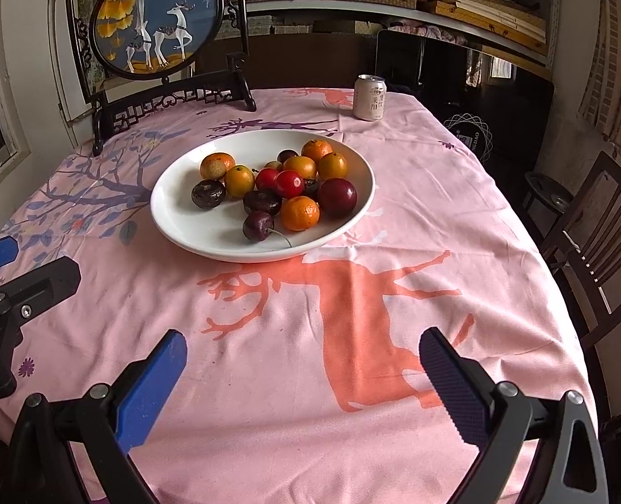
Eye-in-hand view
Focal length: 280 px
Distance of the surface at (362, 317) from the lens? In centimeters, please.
21.8
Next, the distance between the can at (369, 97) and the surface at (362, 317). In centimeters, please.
44.6
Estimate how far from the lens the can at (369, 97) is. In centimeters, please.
47.8
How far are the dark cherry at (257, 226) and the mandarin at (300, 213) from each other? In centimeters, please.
4.1
